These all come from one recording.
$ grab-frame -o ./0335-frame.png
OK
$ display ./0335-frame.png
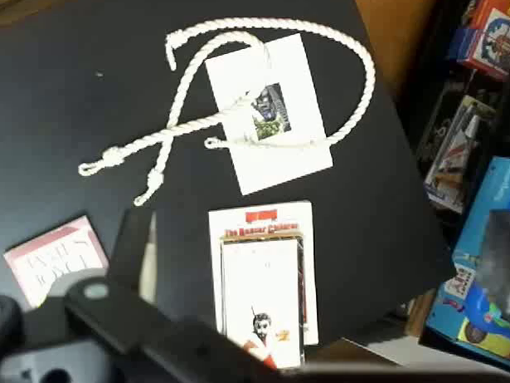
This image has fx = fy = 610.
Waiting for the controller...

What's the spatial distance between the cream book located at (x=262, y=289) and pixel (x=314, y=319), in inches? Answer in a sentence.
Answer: The 3D distance between the cream book located at (x=262, y=289) and pixel (x=314, y=319) comes to 3.7 inches.
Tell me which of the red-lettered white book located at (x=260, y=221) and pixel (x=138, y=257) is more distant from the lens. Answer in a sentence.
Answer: Out of the red-lettered white book located at (x=260, y=221) and pixel (x=138, y=257), the one further from the camera is the red-lettered white book located at (x=260, y=221).
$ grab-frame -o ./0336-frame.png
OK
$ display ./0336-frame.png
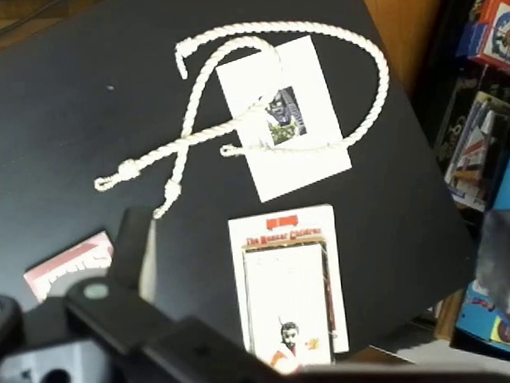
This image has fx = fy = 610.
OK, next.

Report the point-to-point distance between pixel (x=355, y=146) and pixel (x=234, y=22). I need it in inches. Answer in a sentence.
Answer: Pixel (x=234, y=22) lies at a distance from pixel (x=355, y=146) of about 8.9 inches.
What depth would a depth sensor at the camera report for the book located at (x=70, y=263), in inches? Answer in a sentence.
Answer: In this image, the depth of the book located at (x=70, y=263) is roughly 28.2 inches.
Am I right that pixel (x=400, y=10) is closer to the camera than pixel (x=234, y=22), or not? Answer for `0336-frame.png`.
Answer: no
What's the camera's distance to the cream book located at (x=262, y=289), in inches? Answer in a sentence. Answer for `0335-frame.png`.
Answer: The z-distance from the camera to the cream book located at (x=262, y=289) is 30.9 inches.
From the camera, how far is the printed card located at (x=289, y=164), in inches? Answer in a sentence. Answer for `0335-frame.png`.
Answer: The camera sees the printed card located at (x=289, y=164) at a depth of 31.6 inches.
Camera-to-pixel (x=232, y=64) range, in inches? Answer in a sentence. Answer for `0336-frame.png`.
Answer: Pixel (x=232, y=64) sits 29.5 inches from the camera.
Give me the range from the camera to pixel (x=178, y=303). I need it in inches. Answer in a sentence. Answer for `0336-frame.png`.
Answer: In camera coordinates, pixel (x=178, y=303) has a depth of 30.0 inches.
